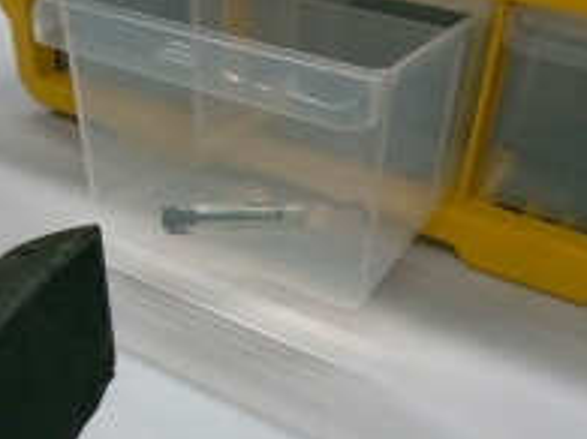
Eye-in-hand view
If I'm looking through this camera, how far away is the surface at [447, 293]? The camera is 10.0 in from the surface at [447, 293].
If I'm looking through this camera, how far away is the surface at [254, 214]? The camera is 8.3 in from the surface at [254, 214].
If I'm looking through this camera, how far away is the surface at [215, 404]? The camera is 7.9 in from the surface at [215, 404].
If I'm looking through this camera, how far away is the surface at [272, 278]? The camera is 8.6 in from the surface at [272, 278].
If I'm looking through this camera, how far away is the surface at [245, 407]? The camera is 7.9 in from the surface at [245, 407].
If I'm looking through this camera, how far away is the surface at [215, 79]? The camera is 7.1 in from the surface at [215, 79].
